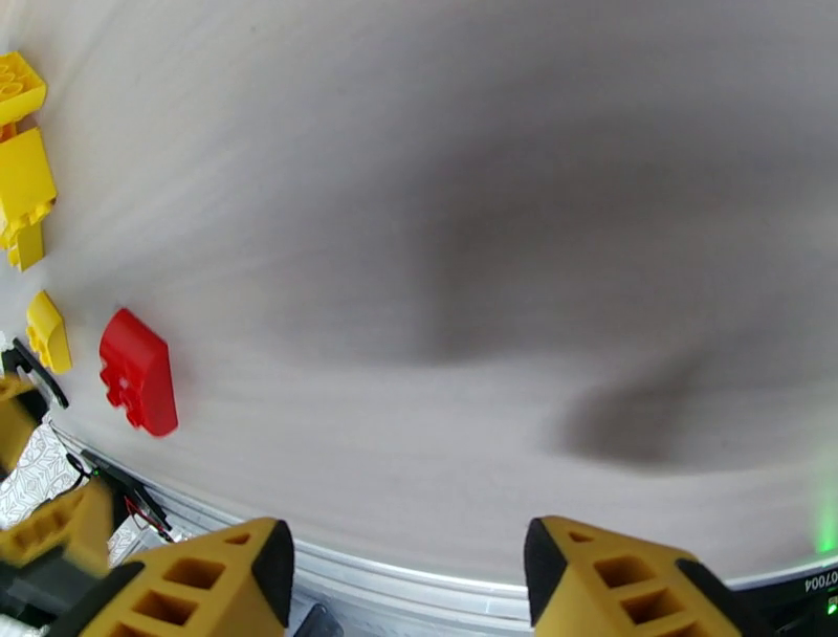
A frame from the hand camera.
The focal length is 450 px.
Would the gripper be described as being to the right of the long red lego seen at <135, 374>? Reply YES or NO.

YES

To come in line with the stationary gripper, must the small yellow lego seen at <47, 334> move to the left? Reply YES or NO.

NO

Will moving the gripper forward by 4 inches overshoot the long red lego seen at <135, 374> at the fingertips? Reply YES or NO.

YES

Would the fingertips stop short of being level with the small yellow lego seen at <47, 334> if the gripper moved 7 inches the way it points? Reply YES or NO.

NO

